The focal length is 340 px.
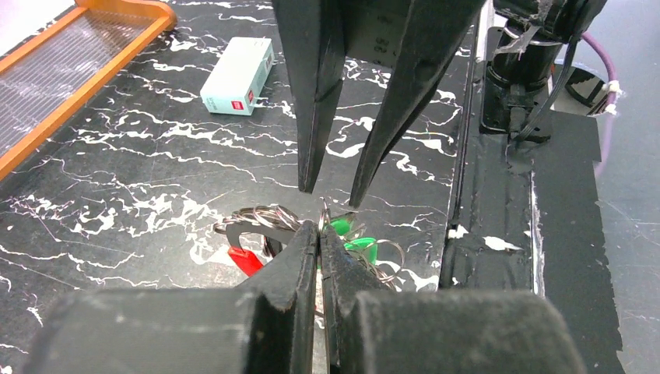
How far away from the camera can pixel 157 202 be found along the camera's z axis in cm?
33.9

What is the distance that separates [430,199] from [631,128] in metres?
0.235

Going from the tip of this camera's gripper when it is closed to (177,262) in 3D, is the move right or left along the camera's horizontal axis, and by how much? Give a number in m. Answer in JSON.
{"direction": "left", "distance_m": 0.129}

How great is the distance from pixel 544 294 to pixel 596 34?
0.395 meters

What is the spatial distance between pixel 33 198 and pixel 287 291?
16.22 inches

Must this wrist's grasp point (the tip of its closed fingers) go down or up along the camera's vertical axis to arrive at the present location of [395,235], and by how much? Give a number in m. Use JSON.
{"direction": "down", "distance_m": 0.022}

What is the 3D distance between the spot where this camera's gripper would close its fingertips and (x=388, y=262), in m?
0.153

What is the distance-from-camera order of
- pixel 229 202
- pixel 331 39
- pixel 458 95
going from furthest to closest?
1. pixel 458 95
2. pixel 229 202
3. pixel 331 39

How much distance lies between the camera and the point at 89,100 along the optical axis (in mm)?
442

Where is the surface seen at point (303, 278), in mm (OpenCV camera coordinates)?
(-5, 22, 85)

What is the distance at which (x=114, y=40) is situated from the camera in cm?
51.8

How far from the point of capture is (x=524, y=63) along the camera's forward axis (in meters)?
0.360

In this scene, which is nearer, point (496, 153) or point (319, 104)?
point (319, 104)

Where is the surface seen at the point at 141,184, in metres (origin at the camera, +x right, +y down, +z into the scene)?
(-0.193, -0.006, 0.354)

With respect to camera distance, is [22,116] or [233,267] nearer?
[233,267]

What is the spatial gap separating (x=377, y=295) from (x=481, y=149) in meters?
0.358

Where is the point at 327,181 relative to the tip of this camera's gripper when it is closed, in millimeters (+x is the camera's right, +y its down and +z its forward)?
(6, -26, 188)

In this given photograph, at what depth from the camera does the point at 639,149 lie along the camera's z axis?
13.03 inches

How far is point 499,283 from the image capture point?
270mm

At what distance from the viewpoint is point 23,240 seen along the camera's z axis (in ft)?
1.069

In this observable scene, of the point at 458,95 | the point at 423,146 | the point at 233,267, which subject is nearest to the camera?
the point at 233,267

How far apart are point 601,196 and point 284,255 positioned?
33.3 centimetres

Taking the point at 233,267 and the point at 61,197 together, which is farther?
the point at 61,197

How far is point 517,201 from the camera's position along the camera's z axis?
311 mm

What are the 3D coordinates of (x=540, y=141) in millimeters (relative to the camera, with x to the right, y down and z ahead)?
(224, -50, 345)

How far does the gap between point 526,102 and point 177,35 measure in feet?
1.642

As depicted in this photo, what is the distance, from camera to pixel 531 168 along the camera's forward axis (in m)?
0.328
